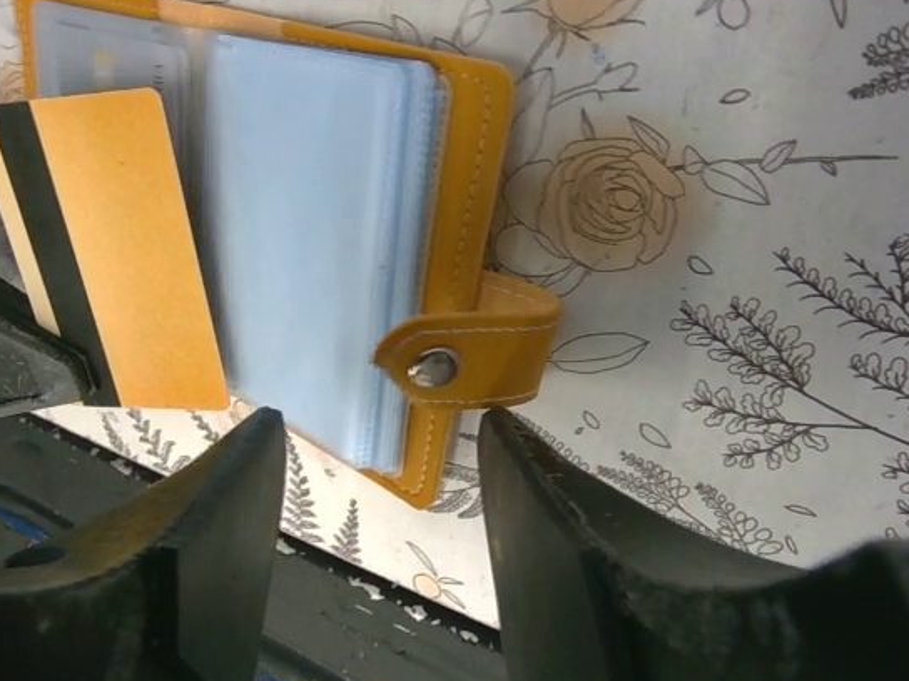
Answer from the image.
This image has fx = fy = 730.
The left-right offset of the card holder located at 488,317 with respect to the end effector is two centimetres to the right.
The z-distance from the camera to the card holder located at 488,317 is thirteen centimetres.
